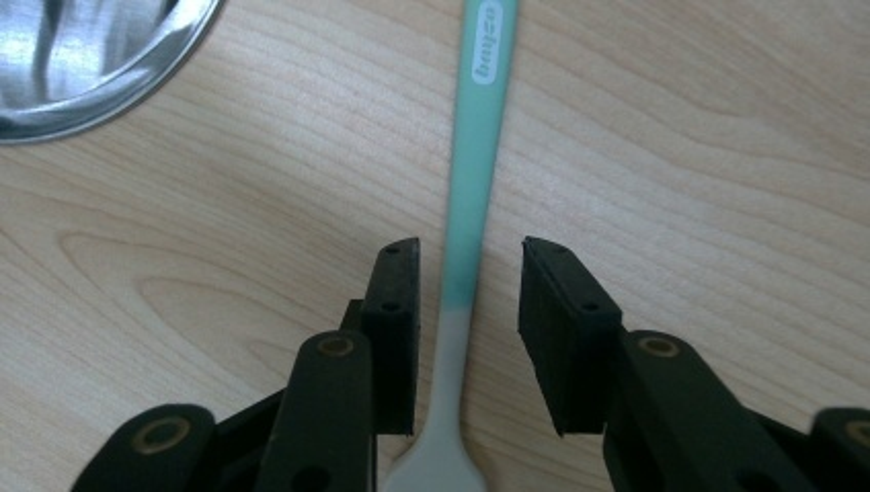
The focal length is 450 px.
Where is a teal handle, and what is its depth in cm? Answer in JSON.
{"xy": [466, 228], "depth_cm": 13.3}
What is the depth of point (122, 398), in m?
0.14
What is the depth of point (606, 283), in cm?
13.4
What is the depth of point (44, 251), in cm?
13.9
